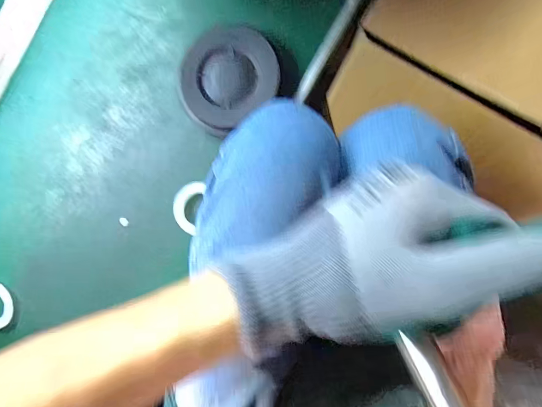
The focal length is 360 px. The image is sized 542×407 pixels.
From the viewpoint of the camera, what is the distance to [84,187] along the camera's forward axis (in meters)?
0.437

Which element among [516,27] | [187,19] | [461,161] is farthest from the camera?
[187,19]

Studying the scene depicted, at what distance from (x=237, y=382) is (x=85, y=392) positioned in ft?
0.579

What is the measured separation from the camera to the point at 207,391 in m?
0.318

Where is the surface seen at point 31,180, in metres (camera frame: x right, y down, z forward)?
(-0.294, -0.028, 0.441)

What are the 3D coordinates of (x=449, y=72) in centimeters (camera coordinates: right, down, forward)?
(17.9, -13.1, 36.1)

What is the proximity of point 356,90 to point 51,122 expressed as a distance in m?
0.361

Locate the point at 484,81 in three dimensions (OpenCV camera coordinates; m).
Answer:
(0.210, -0.120, 0.354)

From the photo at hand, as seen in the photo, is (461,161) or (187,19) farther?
(187,19)

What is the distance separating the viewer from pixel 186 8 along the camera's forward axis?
41.9 centimetres

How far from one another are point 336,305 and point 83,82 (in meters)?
0.419

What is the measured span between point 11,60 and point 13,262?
251 mm

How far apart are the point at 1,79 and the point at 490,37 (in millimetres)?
557

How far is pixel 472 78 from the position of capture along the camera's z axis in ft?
1.169

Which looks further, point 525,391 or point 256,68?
point 525,391

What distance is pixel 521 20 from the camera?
0.340m

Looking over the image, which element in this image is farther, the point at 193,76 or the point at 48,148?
the point at 48,148

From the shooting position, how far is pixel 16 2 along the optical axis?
1.450 feet

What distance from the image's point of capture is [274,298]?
168 millimetres

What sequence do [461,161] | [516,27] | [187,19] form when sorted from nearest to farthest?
[461,161] < [516,27] < [187,19]

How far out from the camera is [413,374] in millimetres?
170

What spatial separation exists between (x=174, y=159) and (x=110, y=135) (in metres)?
0.084

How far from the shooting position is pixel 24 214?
0.442 meters
